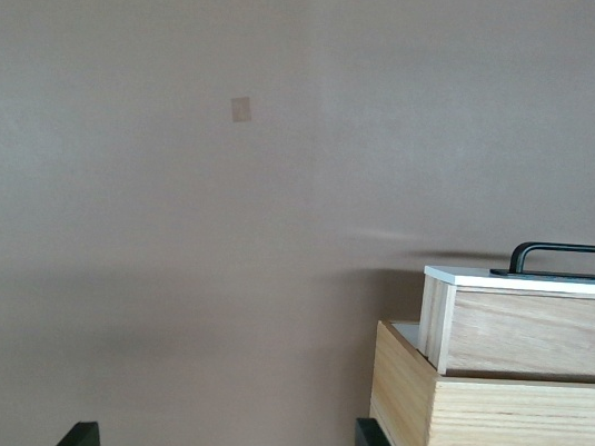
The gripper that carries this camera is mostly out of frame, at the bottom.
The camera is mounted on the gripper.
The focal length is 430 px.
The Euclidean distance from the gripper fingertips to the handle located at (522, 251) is 0.385 m.
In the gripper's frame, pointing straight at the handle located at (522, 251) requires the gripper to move up.
